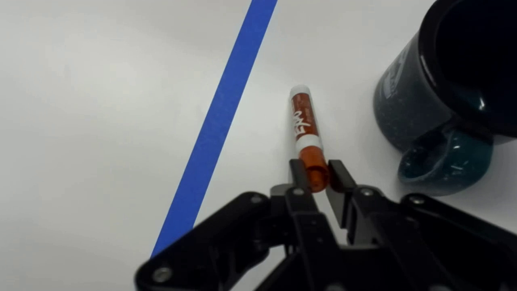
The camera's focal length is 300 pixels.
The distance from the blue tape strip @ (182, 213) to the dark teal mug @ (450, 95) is 204 mm.
